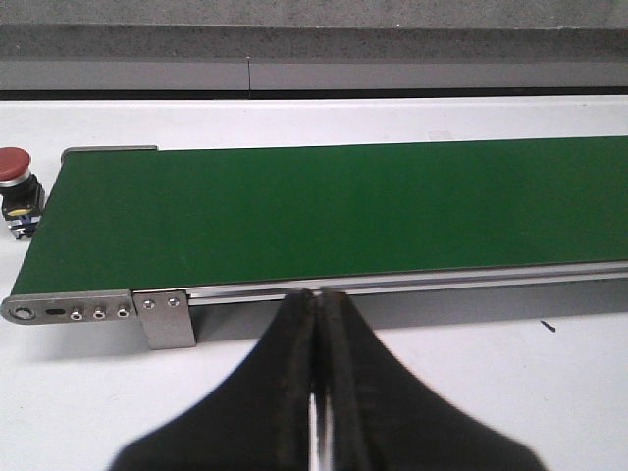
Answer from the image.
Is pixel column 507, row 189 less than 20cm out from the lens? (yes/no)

No.

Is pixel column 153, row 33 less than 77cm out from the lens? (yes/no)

Yes.

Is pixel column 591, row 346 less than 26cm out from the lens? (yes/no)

No.

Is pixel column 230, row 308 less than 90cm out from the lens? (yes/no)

Yes.

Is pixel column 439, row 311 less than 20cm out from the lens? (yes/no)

No.

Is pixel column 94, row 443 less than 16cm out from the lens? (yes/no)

No.

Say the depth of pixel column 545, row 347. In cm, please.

37.8cm.

